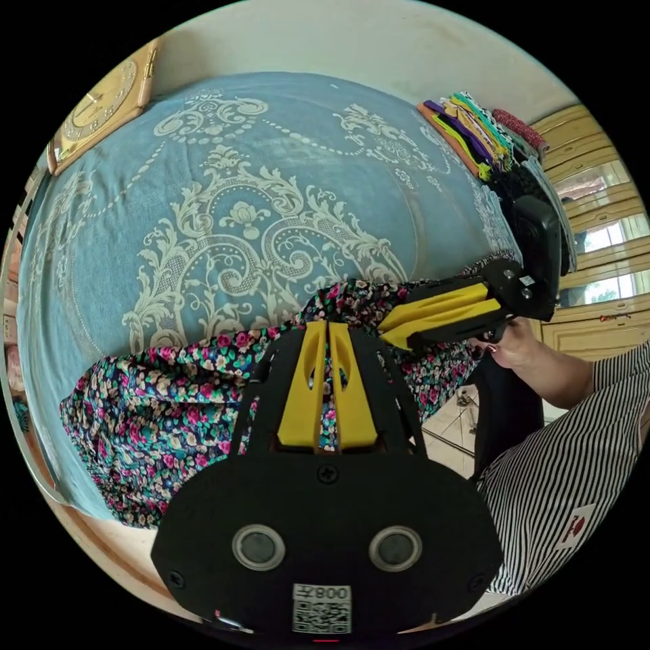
> depth of the spot at (383, 436)
Answer in a sentence.
In camera coordinates, the spot at (383, 436) has a depth of 2.5 in.
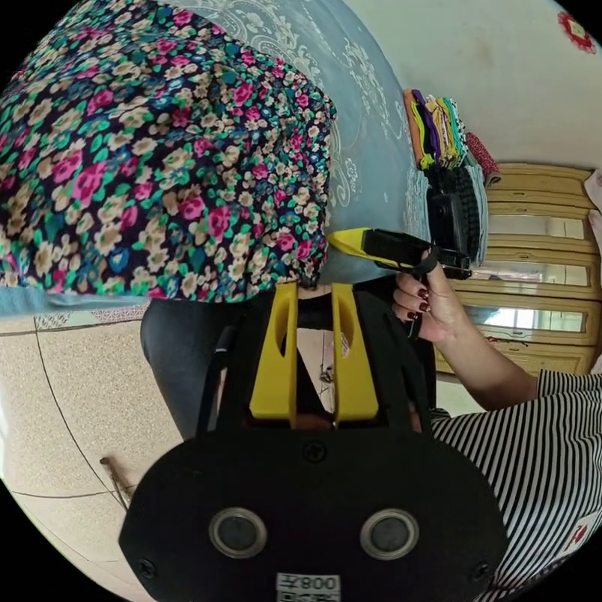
> depth of the spot at (349, 171)
Answer in a sentence.
In camera coordinates, the spot at (349, 171) has a depth of 11.5 in.
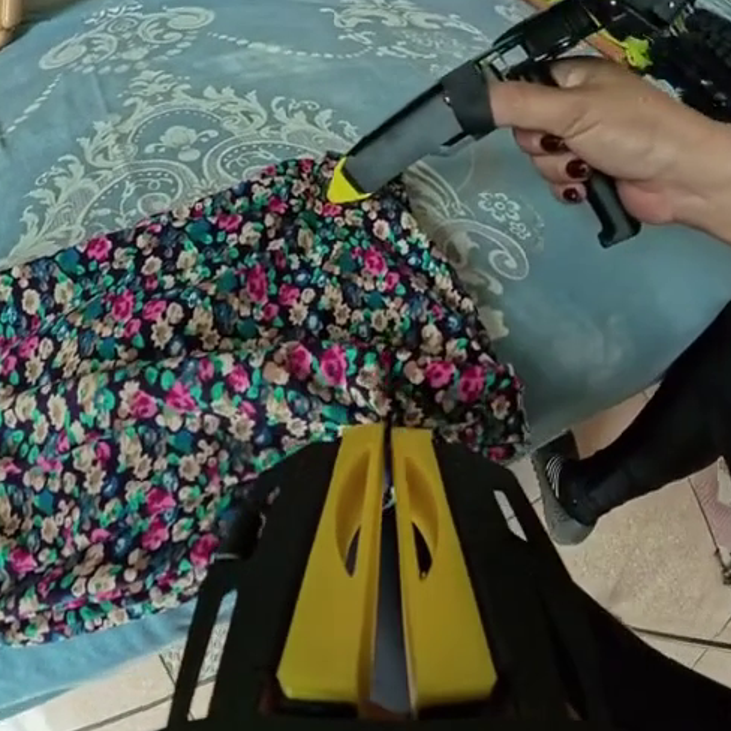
> depth of the spot at (460, 301)
Answer in a sentence.
In camera coordinates, the spot at (460, 301) has a depth of 10.3 in.
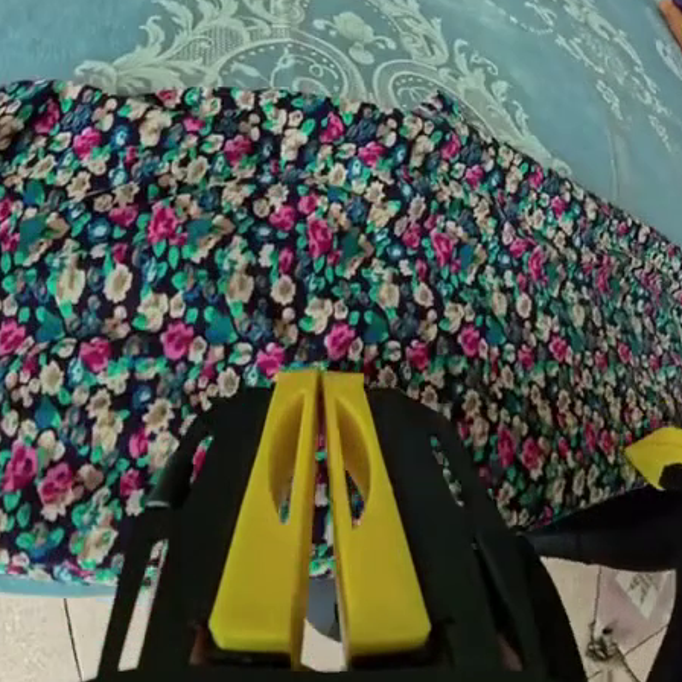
> depth of the spot at (11, 451)
Answer in a sentence.
In camera coordinates, the spot at (11, 451) has a depth of 5.7 in.
